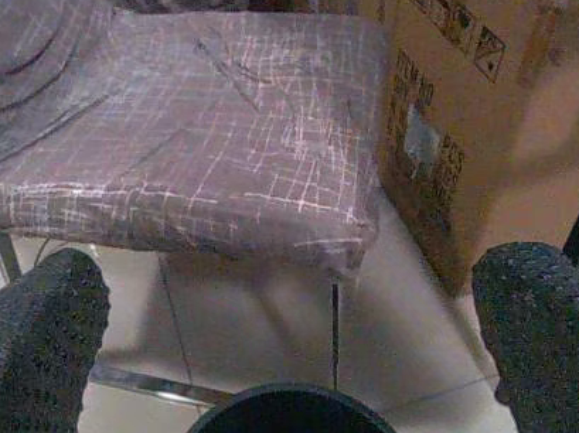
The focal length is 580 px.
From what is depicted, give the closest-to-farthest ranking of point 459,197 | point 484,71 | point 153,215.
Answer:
point 153,215 → point 484,71 → point 459,197

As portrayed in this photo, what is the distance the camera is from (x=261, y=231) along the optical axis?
531mm

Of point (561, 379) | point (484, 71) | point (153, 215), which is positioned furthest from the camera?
point (484, 71)

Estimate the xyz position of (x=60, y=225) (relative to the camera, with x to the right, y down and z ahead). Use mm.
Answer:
(-233, 10, 569)

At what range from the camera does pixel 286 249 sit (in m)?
0.53

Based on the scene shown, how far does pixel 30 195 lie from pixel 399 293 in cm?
59.3

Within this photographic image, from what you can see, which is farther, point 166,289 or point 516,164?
point 166,289

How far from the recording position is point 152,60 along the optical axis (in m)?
0.72

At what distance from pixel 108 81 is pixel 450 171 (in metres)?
0.48

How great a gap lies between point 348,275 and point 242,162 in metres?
0.15

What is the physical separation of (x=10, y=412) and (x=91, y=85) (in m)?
0.68

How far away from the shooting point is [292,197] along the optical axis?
1.770ft

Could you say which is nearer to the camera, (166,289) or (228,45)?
(228,45)

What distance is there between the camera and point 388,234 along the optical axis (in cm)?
101.9

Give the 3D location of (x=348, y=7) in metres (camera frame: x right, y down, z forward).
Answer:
(0.106, -0.380, 1.071)

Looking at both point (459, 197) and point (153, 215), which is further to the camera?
point (459, 197)

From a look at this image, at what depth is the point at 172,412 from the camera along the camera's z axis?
807mm

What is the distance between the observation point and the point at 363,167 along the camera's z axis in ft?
1.91

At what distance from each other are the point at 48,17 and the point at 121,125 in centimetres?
18.0

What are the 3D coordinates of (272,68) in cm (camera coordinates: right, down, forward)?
(-2.1, -17.5, 69.2)

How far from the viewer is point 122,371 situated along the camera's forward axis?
0.84 meters

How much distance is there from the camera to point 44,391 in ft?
0.24

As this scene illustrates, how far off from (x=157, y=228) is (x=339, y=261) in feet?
0.57
